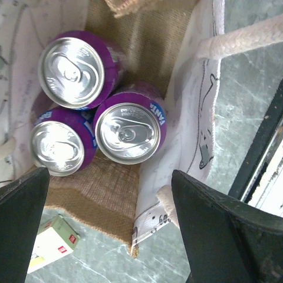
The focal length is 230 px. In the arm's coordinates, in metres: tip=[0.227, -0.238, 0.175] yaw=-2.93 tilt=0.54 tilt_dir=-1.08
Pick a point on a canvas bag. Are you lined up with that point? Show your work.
Canvas bag: pixel (191, 113)
Going straight down, the gripper lands at: (123, 145)
Error right in the picture ≈ 0.053 m
Error up in the picture ≈ 0.027 m
Picture right, in the arm's axes = (cos(yaw), sin(yaw)) = (cos(-2.93), sin(-2.93)) = (-0.978, -0.210)
Picture up, in the arm's axes = (-sin(yaw), cos(yaw)) = (0.210, -0.978)
Move = error right × picture right + error up × picture up = 0.053 × (-0.978, -0.210) + 0.027 × (0.210, -0.978) = (-0.046, -0.038) m
New position = tip + move = (0.227, -0.238) + (-0.046, -0.038) = (0.181, -0.276) m
Distance to move = √((-0.046)² + (-0.038)²) = 0.060 m
Lined up (within 0.02 m)? 0.060 ≥ 0.02, so no
